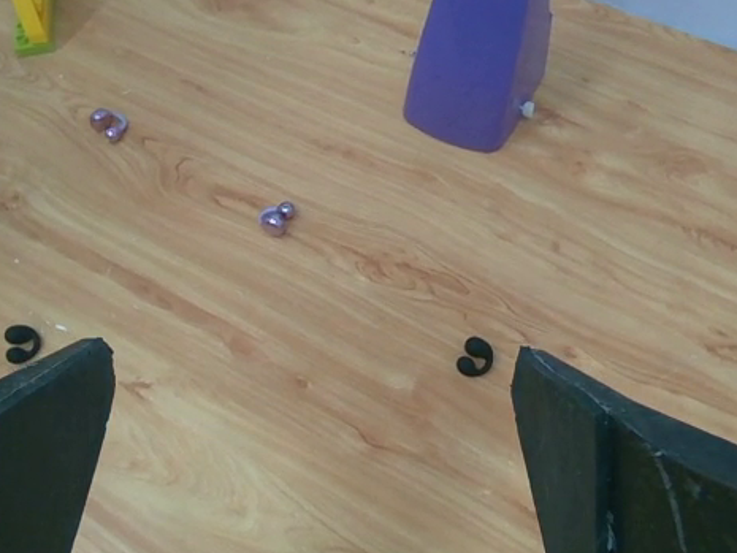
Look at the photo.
- What is the distance between the surface at (224, 76) and the surface at (114, 11), measured point to point?
[1] 28 centimetres
[2] 14 centimetres
- 2
- Which lies at the greater depth: the surface at (376, 496) or the surface at (224, 76)?
[1] the surface at (376, 496)
[2] the surface at (224, 76)
- 2
- Report the depth value at the surface at (114, 11).
[1] 62 centimetres
[2] 31 centimetres
- 1
- Looking at this photo, what's the depth of the surface at (183, 368)?
[1] 46 centimetres
[2] 192 centimetres
[3] 22 centimetres
[4] 94 centimetres
- 1
- Measured from the camera, is the surface at (382, 522) farther than the surface at (650, 15)?
[1] Yes
[2] No
- 2
